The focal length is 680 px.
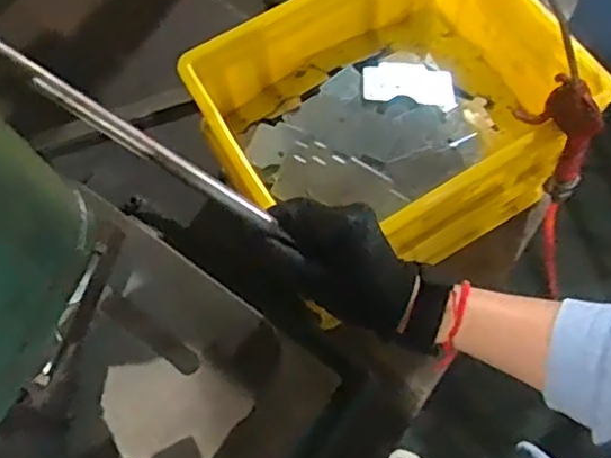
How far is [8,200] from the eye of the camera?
0.217 metres

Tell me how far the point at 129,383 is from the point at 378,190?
0.987ft

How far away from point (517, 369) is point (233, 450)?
346 millimetres

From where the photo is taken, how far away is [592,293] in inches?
63.23

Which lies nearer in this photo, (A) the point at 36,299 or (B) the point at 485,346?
(A) the point at 36,299

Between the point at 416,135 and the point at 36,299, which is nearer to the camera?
the point at 36,299

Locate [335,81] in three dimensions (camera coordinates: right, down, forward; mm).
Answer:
(32, -158, 716)

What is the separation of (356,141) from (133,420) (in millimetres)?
343

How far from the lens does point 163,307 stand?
525 millimetres

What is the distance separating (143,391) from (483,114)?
456 mm

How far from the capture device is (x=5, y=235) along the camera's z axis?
22.0 centimetres

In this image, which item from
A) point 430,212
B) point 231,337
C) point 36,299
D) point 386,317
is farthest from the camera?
point 430,212

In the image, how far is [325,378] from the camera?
0.741 metres

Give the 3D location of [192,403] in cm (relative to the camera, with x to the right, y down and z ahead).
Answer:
(-8.1, 12.4, 50.4)

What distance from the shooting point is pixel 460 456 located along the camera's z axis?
1369 millimetres

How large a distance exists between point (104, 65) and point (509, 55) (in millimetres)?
586

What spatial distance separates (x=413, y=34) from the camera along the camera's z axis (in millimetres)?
796

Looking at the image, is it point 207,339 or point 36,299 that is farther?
point 207,339

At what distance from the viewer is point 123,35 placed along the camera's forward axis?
978 millimetres

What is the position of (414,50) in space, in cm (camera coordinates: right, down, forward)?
(12.1, -20.0, 75.0)

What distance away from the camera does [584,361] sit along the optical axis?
0.444m

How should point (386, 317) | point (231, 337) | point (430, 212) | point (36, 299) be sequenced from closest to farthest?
point (36, 299) → point (386, 317) → point (231, 337) → point (430, 212)

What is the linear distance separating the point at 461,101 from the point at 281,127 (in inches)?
7.95
